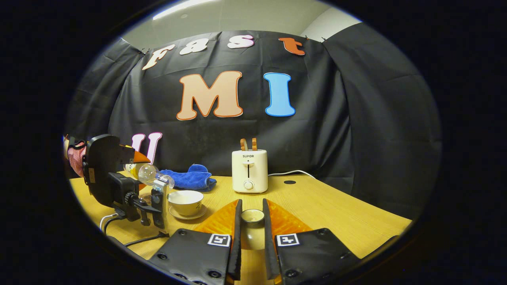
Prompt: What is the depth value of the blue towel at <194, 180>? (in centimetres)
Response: That's 44.7 cm.

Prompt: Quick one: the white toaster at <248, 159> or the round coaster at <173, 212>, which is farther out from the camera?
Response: Looks like the white toaster.

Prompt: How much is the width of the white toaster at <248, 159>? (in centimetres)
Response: Close to 13.0 cm.

